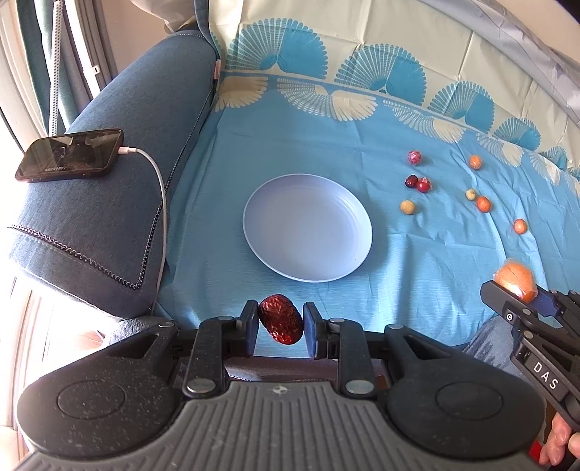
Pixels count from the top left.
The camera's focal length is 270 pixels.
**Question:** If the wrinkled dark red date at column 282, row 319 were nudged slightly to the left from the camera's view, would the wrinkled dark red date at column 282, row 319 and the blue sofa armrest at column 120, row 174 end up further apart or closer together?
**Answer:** Closer together

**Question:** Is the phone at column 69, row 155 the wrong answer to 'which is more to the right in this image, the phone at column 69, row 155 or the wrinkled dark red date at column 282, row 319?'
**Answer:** Yes

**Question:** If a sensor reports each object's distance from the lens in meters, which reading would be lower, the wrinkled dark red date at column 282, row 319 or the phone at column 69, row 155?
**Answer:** The wrinkled dark red date

